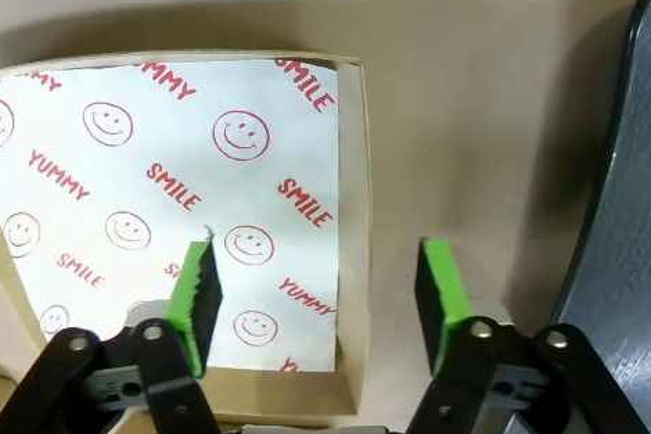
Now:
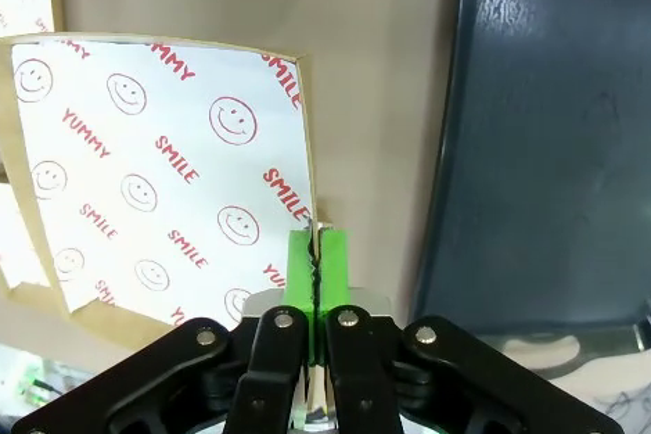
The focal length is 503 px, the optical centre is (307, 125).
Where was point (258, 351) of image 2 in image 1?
on the gripper
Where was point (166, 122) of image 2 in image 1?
moved
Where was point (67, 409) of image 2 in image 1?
on the gripper
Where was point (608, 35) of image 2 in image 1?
out of view
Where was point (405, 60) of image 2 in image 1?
[471, 255]
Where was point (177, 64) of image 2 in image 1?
moved
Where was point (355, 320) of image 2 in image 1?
on the gripper
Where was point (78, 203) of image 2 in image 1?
moved
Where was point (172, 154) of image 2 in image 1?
moved
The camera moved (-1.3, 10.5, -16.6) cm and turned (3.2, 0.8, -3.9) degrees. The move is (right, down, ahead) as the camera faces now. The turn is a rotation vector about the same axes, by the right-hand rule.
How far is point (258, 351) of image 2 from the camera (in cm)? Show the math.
In image 1: it moves with the camera, so can't triangulate
Depth ≈ 9.5 cm
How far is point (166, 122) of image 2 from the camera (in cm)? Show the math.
In image 1: it moved, so can't triangulate
Depth ≈ 15.1 cm
